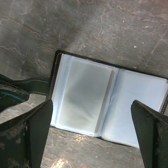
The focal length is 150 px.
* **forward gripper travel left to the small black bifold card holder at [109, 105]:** 1.9 centimeters
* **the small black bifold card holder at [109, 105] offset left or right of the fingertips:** 2.3 centimeters to the right
